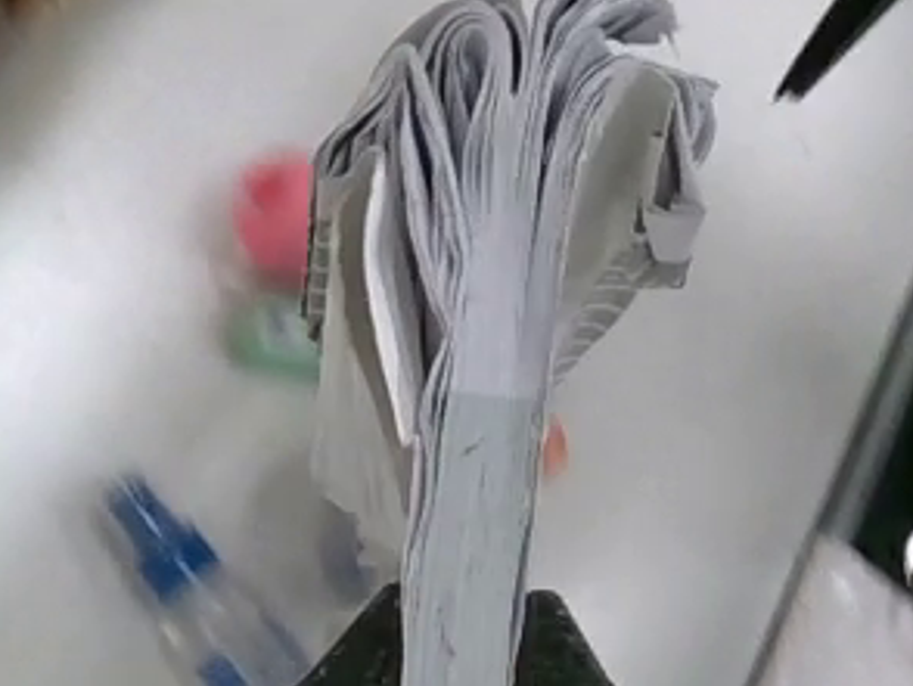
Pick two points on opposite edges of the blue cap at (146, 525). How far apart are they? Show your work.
Actual size ≈ 3.8 cm
Edges: (115, 485), (189, 581)
Size in pixels = √((189 - 115)² + (581 - 485)²) = 121 px
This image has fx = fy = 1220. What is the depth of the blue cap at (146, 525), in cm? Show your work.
Depth = focal length · actual size / size in pixels = 1220 · 3.8 / 121 = 38.3 cm
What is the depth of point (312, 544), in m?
0.420
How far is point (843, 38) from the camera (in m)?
0.203
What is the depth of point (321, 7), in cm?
47.7
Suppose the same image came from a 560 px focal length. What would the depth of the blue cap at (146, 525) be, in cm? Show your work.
Depth = focal length · actual size / size in pixels = 560 · 3.8 / 121 = 17.6 cm
